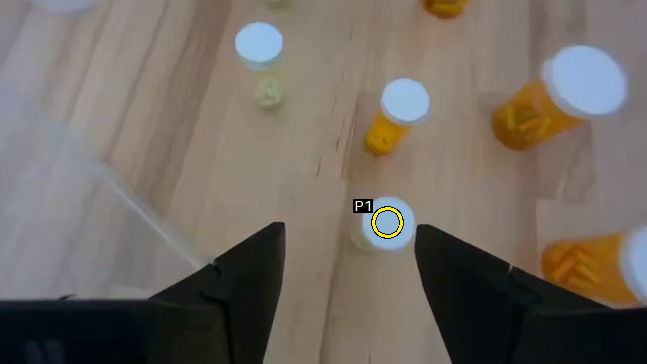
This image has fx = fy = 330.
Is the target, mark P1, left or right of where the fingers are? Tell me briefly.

Right.

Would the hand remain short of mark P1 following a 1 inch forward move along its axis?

yes

